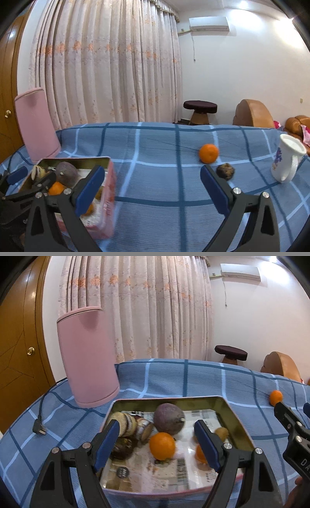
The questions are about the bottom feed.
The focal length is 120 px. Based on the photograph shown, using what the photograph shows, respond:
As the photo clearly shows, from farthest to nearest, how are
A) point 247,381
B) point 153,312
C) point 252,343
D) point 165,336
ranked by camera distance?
1. point 252,343
2. point 165,336
3. point 153,312
4. point 247,381

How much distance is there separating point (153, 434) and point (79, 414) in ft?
0.59

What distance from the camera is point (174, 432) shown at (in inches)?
6.48

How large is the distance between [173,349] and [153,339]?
1.030 ft

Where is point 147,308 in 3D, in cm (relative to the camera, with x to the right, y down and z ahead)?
(-8.4, -77.7, 95.1)

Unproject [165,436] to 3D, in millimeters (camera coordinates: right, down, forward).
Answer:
(13, 61, 147)

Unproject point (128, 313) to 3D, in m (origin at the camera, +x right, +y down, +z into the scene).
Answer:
(-0.241, -0.672, 0.870)

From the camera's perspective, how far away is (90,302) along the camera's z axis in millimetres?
601

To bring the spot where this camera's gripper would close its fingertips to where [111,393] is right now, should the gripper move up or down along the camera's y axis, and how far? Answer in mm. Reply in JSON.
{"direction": "up", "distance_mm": 27}

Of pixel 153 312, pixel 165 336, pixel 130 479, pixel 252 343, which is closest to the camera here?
pixel 130 479

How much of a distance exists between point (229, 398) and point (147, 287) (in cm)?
118.9

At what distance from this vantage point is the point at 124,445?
0.15m

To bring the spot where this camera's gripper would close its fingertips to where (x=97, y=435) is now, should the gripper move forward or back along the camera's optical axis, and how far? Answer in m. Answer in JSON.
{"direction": "back", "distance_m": 0.049}

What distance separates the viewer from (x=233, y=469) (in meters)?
0.05

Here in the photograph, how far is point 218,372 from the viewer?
28.6 cm

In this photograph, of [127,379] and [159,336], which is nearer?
[127,379]

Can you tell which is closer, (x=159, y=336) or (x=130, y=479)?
(x=130, y=479)

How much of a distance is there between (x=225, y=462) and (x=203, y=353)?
2317mm

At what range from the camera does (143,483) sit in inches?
4.62

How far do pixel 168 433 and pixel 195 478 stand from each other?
0.08 m

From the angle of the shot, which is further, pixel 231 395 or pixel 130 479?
pixel 231 395

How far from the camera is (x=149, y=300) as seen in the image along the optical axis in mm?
952

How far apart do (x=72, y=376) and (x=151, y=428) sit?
209 millimetres

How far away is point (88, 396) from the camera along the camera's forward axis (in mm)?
247

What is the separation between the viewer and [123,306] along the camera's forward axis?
32.26 inches

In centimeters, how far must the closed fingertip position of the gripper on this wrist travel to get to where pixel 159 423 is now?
3.8

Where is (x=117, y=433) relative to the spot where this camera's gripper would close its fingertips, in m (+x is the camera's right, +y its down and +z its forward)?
(-0.036, 0.006, -0.029)
